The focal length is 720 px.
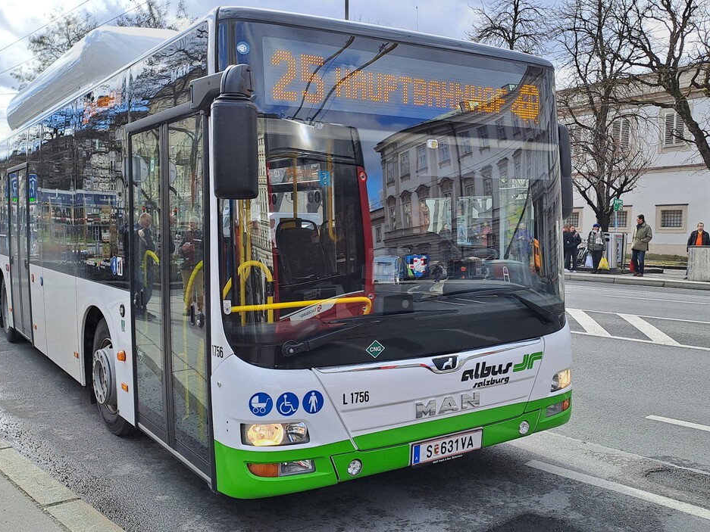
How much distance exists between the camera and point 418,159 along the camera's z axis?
4150 mm

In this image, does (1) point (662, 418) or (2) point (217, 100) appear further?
(1) point (662, 418)

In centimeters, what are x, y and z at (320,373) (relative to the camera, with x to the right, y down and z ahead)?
(-18, 56, 376)

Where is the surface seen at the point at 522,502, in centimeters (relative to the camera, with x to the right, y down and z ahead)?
(105, 148, 448)

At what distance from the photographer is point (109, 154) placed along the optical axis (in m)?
5.58

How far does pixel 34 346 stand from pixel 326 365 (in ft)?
21.8

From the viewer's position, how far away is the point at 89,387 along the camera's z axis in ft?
21.3

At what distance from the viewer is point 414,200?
4100 millimetres

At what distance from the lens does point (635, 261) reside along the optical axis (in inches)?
943

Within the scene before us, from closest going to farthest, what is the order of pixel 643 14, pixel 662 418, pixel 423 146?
pixel 423 146 → pixel 662 418 → pixel 643 14

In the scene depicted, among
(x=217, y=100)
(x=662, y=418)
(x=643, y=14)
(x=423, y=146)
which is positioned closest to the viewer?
(x=217, y=100)

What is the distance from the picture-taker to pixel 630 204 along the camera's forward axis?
3670 cm

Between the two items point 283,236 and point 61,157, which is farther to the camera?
point 61,157

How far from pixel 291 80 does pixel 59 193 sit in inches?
160

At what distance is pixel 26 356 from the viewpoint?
30.6 feet

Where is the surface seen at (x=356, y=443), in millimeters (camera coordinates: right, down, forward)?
(8, 963, 3895)

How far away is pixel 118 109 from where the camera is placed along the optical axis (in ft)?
17.7

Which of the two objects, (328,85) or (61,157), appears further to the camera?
(61,157)

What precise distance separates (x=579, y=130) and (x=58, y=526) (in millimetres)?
32763

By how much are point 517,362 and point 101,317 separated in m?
3.41

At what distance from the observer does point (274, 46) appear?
3.78 metres

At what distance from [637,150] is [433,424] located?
33.0 meters

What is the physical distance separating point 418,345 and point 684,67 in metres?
23.4
